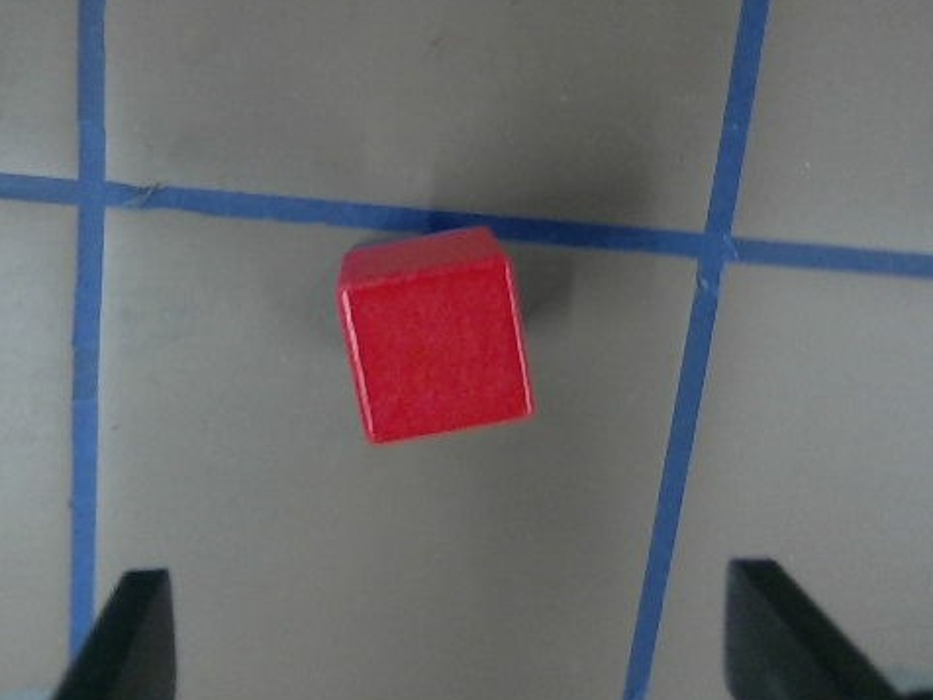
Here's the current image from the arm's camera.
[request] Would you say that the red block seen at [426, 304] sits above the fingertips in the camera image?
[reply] yes
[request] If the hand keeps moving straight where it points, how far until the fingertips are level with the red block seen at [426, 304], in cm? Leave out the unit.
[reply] 10.5
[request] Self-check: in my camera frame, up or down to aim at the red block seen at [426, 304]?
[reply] up
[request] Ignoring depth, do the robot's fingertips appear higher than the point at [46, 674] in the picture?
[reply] yes
